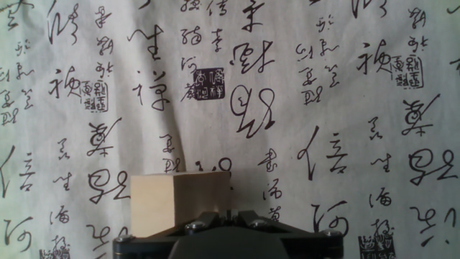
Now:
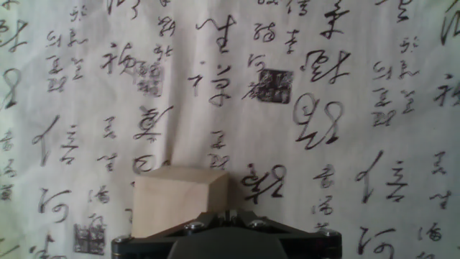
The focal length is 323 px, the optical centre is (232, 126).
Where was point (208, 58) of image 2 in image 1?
[143, 66]
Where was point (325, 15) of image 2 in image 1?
[243, 11]
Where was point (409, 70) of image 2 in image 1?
[329, 47]
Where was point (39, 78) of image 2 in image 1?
out of view
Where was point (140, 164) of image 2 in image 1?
[95, 179]
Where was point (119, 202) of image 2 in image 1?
[79, 219]
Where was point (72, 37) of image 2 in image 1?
[19, 70]
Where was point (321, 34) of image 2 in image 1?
[243, 28]
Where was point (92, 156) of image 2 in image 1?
[49, 179]
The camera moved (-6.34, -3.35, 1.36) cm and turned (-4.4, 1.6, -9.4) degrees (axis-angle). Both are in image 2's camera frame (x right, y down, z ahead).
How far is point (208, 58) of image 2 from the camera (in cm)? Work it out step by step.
In image 1: (143, 66)
Lens distortion: small
With the camera's turn undone = (143, 66) rotated by (4.4, -1.6, 9.4) degrees = (145, 24)
Shift in x = 145 − 208 = -63 px
Pixels from centre = 145 − 232 = -87 px
Depth = (focal length × move right − pixels from centre × move ahead) ÷ shift = (323 × (-6.34) − (-87) × 1.36) ÷ (-63) = (-2047.82 − (-118.32)) ÷ (-63) = -1929.5 ÷ (-63) = 30.6 cm
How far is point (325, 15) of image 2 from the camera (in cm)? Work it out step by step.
In image 1: (243, 11)
Lens distortion: small
With the camera's turn undone = (243, 11) rotated by (4.4, -1.6, 9.4) degrees = (255, -15)
Shift in x = 255 − 325 = -70 px
Pixels from centre = 255 − 232 = 23 px
Depth = (focal length × move right − pixels from centre × move ahead) ÷ shift = (323 × (-6.34) − 23 × 1.36) ÷ (-70) = (-2047.82 − 31.28) ÷ (-70) = -2079.1 ÷ (-70) = 29.7 cm
